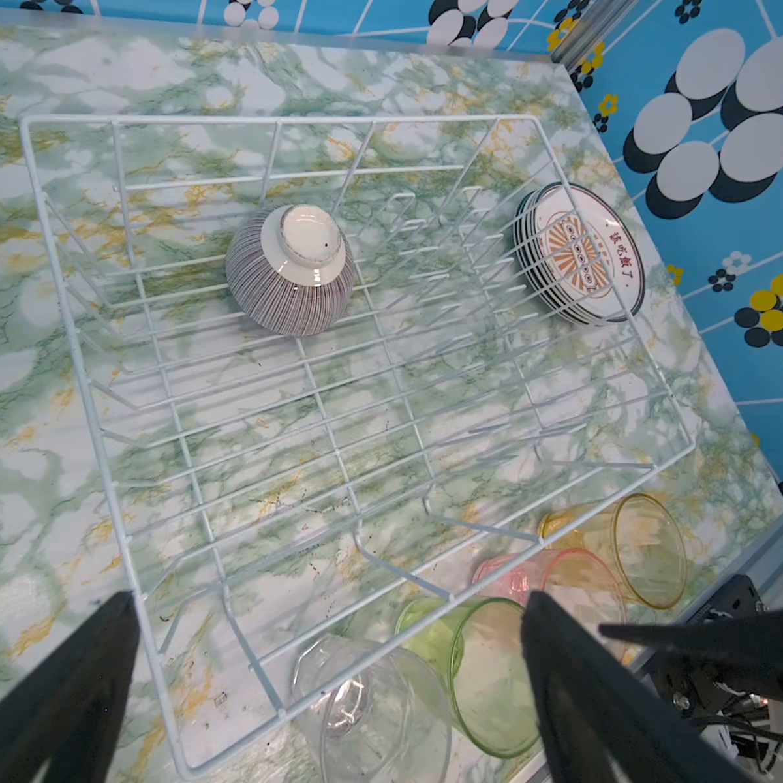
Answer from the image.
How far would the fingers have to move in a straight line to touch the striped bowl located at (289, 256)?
Approximately 26.7 centimeters
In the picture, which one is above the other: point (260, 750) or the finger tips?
The finger tips
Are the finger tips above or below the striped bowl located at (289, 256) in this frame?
Below
